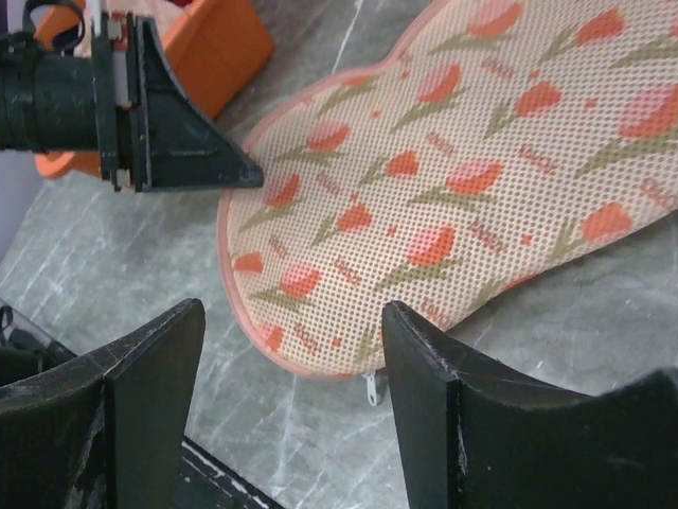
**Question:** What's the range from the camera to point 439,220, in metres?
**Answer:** 0.258m.

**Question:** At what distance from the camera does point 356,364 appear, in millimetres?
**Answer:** 264mm.

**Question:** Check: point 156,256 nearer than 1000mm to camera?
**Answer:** Yes.

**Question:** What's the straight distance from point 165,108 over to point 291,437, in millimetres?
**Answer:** 226mm.

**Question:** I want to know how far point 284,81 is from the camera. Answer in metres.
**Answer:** 0.452m.

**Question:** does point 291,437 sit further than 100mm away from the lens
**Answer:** Yes.

